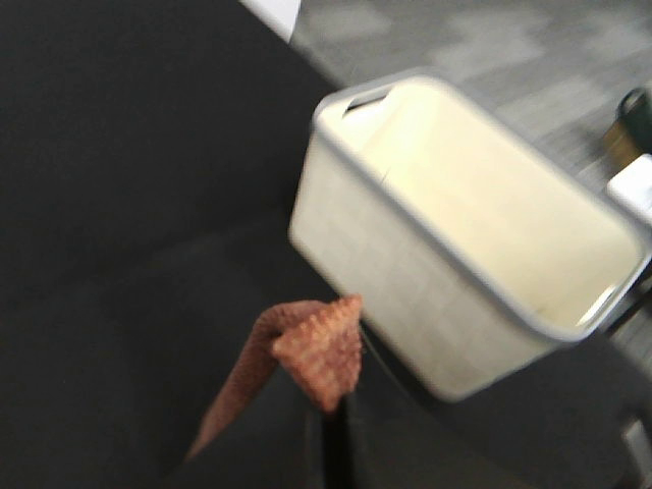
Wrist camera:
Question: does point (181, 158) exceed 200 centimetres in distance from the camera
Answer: No

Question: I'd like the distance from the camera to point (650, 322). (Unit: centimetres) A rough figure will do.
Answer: Approximately 173 centimetres.

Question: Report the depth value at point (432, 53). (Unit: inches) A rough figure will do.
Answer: Close to 103 inches.

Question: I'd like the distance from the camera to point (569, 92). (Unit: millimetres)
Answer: Roughly 2721 millimetres.

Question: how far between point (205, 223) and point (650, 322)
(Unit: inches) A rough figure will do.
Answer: Roughly 66 inches.

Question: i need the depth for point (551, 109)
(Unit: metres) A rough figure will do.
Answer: Its depth is about 2.55 metres.

